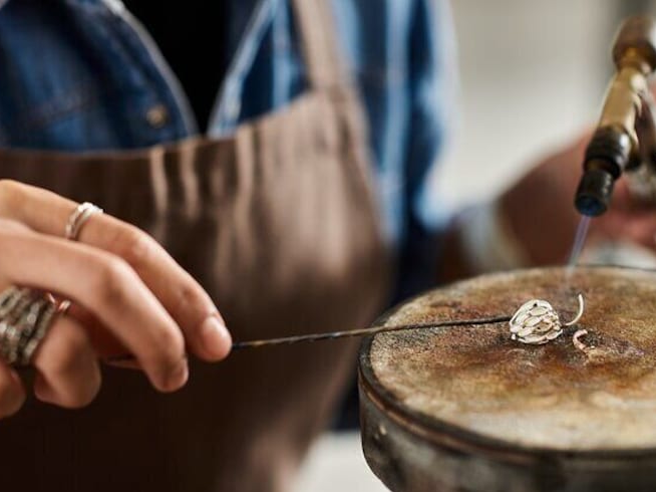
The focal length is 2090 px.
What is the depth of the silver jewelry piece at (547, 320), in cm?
85.8
